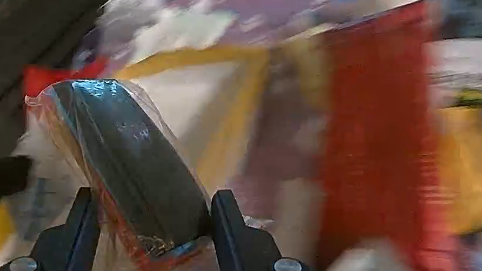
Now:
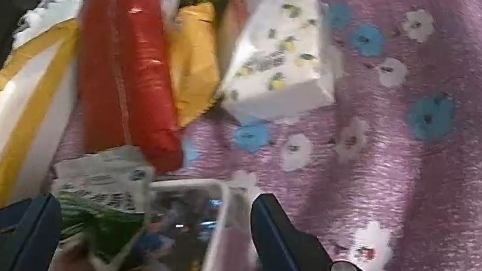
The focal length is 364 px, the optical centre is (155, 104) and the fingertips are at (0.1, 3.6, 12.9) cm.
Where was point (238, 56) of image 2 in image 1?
out of view
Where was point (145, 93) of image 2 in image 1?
[430, 205]
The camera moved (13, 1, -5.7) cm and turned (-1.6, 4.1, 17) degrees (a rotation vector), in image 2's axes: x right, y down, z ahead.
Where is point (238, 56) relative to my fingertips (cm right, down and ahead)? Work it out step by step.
Same point in image 1: out of view, so can't triangulate
Depth ≈ 16.7 cm
Right of the camera = (x - centre x) × depth / focal length = (238 - 155) × 16.7 / 364 = 3.8 cm
Down from the camera = (y - centre y) × depth / focal length = (56 - 104) × 16.7 / 364 = -2.2 cm
Offset = (right, down, depth) - fingertips = (3.8, -2.2, 16.7) - (0.1, 3.6, 12.9) = (3.7, -5.8, 3.8) cm
Would closing now pinch that exact spot? no
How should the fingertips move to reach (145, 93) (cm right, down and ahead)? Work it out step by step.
Same point in image 1: (430, 205)
Lens distortion: too large to triangulate
Depth ≈ 19.3 cm
Right of the camera = (x - centre x) × depth / focal length = (145 - 155) × 19.3 / 364 = -0.5 cm
Down from the camera = (y - centre y) × depth / focal length = (93 - 104) × 19.3 / 364 = -0.6 cm
Offset = (right, down, depth) - fingertips = (-0.5, -0.6, 19.3) - (0.1, 3.6, 12.9) = (-0.6, -4.2, 6.4) cm
Would closing now pinch that exact spot? no
